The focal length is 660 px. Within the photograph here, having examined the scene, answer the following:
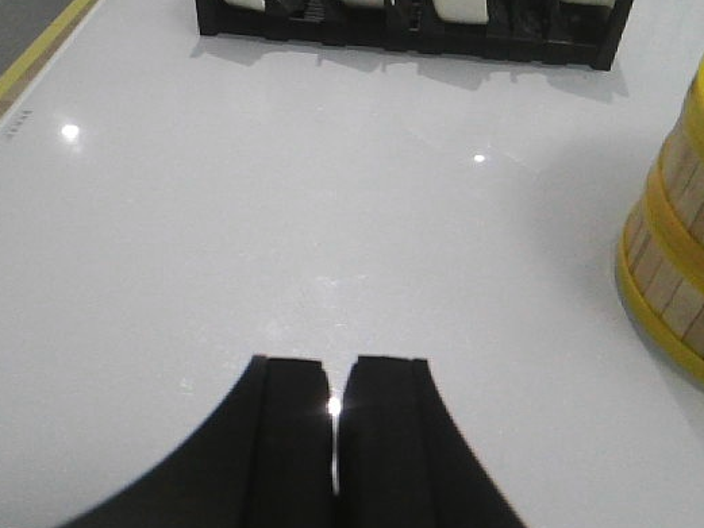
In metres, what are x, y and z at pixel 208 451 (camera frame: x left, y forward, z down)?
(0.018, 0.085, 0.024)

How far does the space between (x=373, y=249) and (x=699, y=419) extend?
8.61 inches

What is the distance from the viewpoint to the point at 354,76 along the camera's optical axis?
2.021 ft

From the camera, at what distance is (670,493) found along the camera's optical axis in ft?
1.135

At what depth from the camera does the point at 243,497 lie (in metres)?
0.077

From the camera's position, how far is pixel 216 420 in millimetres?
93

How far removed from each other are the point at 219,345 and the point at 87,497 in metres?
0.109

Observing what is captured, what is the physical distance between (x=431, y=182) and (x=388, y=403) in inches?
16.65

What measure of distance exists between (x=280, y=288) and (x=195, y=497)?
357mm

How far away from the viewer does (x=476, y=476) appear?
8.7 centimetres

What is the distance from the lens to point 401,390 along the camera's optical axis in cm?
10.6

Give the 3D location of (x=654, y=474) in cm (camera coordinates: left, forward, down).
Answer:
(-15.7, 35.3, 11.0)

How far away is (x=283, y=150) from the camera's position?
1.750 feet

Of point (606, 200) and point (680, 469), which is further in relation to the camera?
point (606, 200)

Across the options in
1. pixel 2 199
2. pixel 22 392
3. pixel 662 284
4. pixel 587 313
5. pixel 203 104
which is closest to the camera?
pixel 22 392

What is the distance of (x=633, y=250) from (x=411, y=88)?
0.265m

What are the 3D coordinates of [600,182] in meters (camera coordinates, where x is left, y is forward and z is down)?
(-0.193, 0.520, -0.063)

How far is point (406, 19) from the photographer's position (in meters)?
0.643

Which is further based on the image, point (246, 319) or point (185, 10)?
point (185, 10)

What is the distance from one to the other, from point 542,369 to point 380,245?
0.137 m

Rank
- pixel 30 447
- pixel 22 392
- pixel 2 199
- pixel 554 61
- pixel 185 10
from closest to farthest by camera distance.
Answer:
pixel 30 447, pixel 22 392, pixel 2 199, pixel 554 61, pixel 185 10

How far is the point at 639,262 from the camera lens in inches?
16.44

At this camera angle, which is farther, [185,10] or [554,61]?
[185,10]
